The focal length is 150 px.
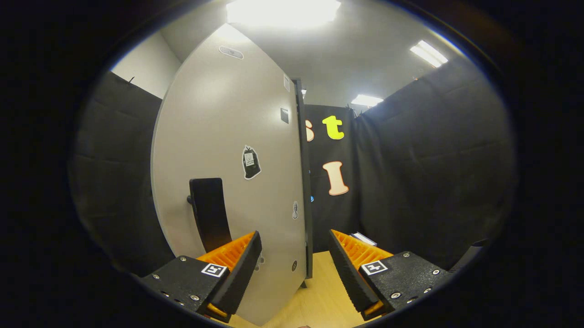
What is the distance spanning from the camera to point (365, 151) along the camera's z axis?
1.067 metres

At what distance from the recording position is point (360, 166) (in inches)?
42.27

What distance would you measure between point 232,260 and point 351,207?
1.147 metres

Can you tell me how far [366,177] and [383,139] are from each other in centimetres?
35.9

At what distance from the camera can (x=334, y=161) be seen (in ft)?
3.635

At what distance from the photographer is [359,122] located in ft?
3.660

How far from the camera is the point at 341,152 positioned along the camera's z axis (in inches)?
43.81

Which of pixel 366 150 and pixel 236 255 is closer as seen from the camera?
pixel 236 255

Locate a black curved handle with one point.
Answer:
(209,212)

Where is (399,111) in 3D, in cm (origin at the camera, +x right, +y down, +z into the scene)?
(68.6, -41.3, 72.4)

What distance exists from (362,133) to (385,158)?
0.310 meters

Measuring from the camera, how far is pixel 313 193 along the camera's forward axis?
43.09 inches

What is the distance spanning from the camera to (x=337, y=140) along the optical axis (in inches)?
44.11

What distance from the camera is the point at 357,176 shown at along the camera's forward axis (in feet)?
3.598

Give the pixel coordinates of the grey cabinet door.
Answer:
(223, 151)

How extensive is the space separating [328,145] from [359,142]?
264 millimetres

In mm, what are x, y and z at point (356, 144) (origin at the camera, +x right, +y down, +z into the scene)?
(486, -200, 1117)
